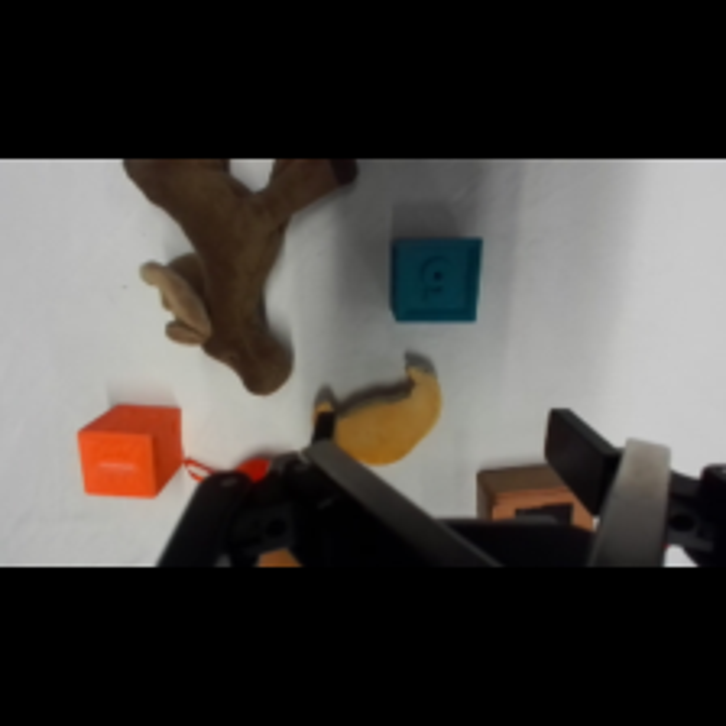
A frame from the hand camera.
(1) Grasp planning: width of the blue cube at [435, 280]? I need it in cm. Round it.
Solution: Approximately 6 cm.
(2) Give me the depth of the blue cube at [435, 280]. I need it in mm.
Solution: Approximately 267 mm.
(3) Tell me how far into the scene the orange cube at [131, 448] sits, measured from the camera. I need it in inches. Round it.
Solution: About 12 in.
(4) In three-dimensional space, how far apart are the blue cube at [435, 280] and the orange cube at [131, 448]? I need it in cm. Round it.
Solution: They're about 26 cm apart.
